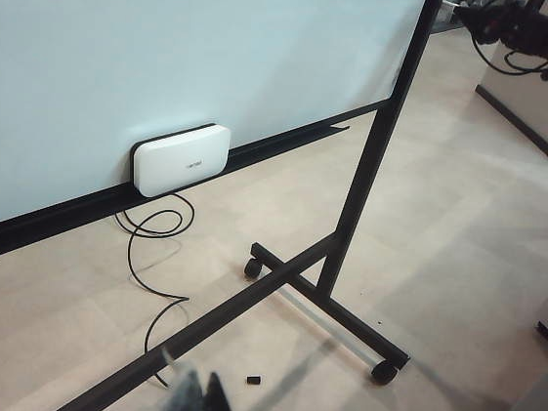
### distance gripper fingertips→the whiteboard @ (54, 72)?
The whiteboard @ (54, 72) is 35.0 cm away.

